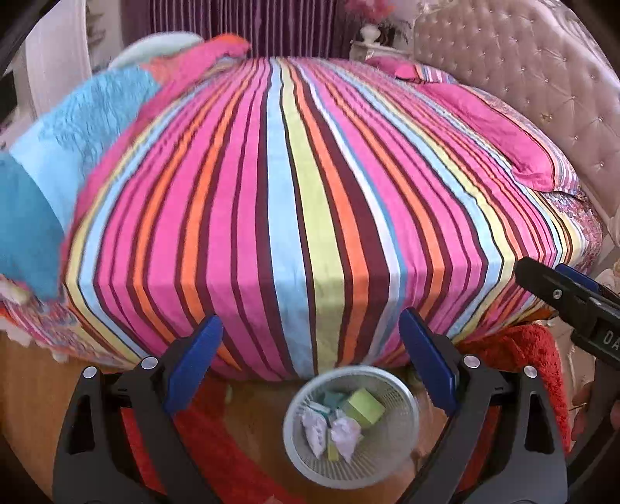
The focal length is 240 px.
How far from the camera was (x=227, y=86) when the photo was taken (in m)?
0.602

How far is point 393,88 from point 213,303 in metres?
0.924

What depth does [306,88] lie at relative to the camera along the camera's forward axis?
0.572 m

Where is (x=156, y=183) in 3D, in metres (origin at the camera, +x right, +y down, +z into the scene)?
(-0.225, -0.101, 0.287)

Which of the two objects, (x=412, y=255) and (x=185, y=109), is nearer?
(x=412, y=255)

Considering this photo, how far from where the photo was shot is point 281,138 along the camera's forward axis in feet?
1.202

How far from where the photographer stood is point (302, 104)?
477 millimetres

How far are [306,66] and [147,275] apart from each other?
1150mm

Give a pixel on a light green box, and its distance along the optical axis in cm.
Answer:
(366, 405), 42.8 cm

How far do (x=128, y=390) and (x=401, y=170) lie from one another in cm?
38.3

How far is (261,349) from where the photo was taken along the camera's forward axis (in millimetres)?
285

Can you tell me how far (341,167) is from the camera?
1.050 ft

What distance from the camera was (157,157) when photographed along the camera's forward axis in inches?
13.08

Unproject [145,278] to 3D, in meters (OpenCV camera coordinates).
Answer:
(-0.176, 0.028, 0.209)

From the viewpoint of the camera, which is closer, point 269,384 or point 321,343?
point 321,343

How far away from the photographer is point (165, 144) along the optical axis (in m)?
0.358

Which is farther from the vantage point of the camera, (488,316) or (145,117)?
(145,117)

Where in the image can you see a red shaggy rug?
(519, 349)

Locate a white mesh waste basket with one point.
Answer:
(403, 458)

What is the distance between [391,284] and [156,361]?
22.1 cm
